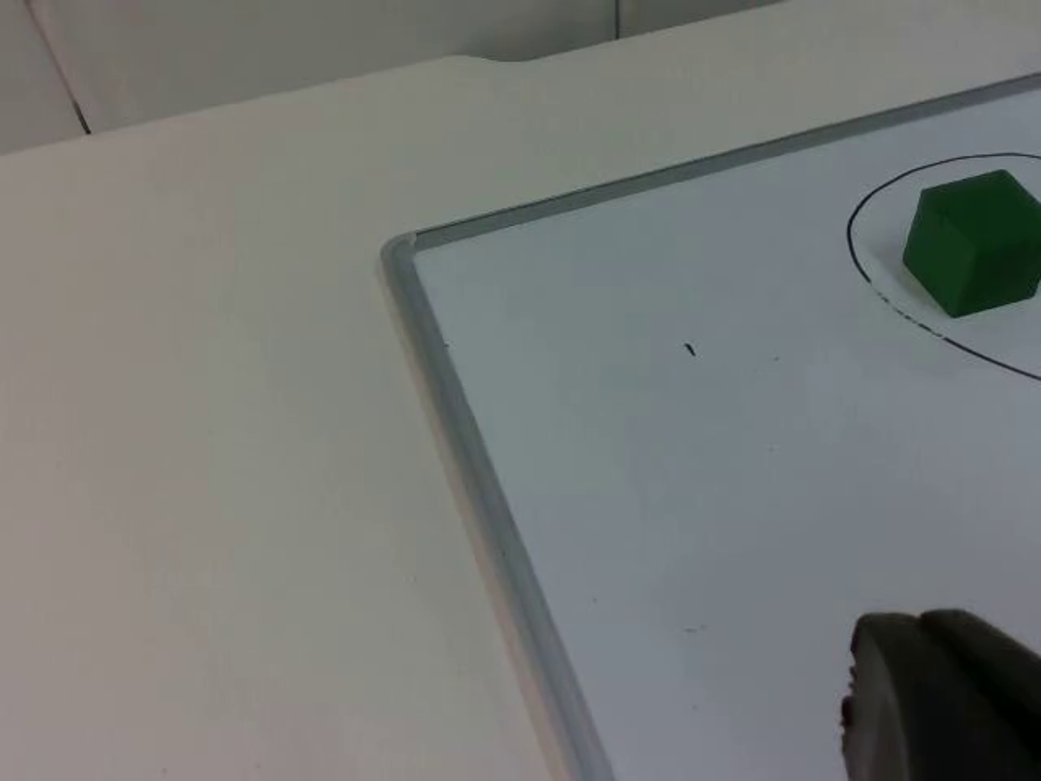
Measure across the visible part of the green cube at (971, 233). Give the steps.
Real size: about 6.8 cm
Edges: (958, 181), (991, 307)
Size in the image = sqrt((991 - 958)^2 + (307 - 181)^2) = 130 px
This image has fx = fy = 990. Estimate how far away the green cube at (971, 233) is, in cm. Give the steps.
Depth = focal length * real size / size in the image = 990 * 6.8 / 130 = 51.8 cm
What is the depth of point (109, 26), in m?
0.650
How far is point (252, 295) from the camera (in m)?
0.574
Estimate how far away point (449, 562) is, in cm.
44.7
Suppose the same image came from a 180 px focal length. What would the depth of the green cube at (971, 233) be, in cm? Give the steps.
Depth = focal length * real size / size in the image = 180 * 6.8 / 130 = 9.4 cm
